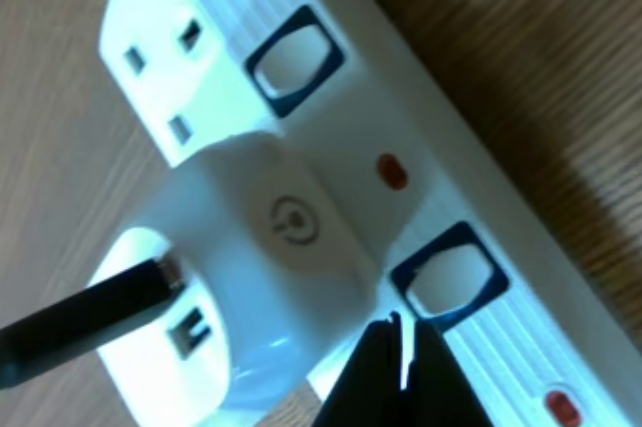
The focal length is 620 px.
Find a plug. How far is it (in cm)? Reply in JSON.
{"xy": [240, 221], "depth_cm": 10.1}
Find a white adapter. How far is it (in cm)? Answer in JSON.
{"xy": [251, 46], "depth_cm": 13.2}
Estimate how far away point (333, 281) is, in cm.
10.4
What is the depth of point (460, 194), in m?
0.118
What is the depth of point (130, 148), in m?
0.215
